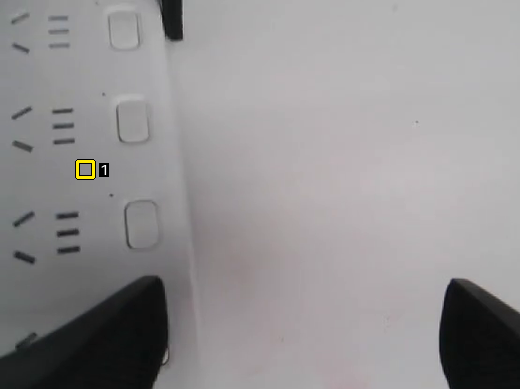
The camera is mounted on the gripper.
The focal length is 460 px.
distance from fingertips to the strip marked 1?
10.8cm
